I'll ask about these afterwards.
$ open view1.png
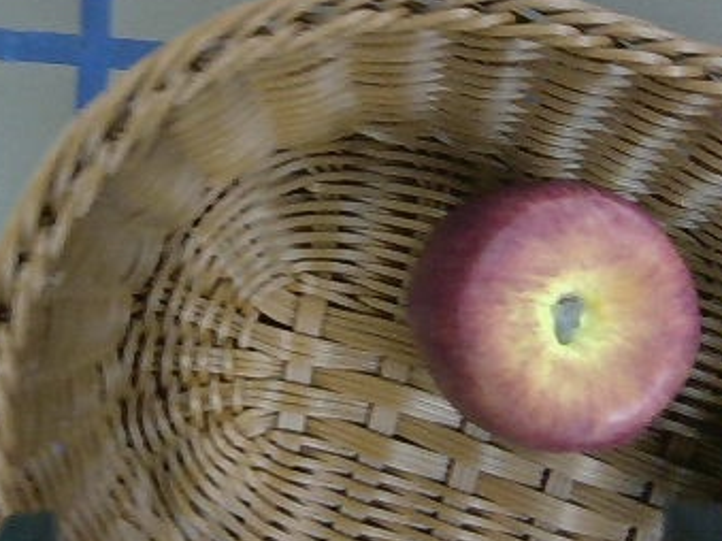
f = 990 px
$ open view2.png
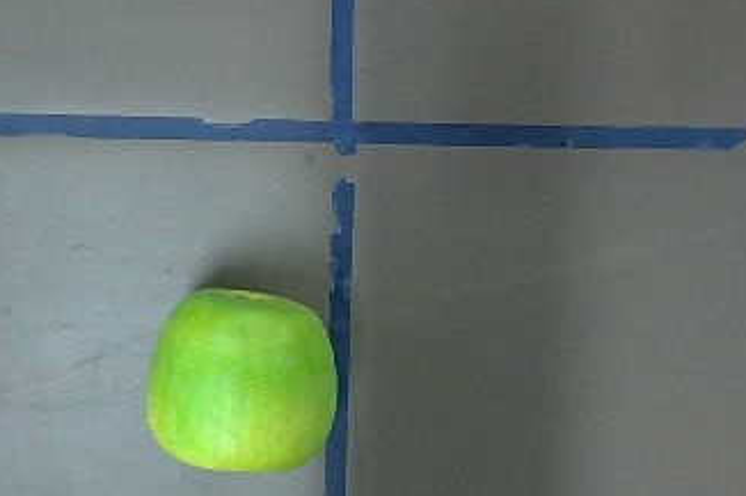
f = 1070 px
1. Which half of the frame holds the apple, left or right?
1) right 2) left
2) left
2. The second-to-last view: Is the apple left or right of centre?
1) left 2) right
2) right
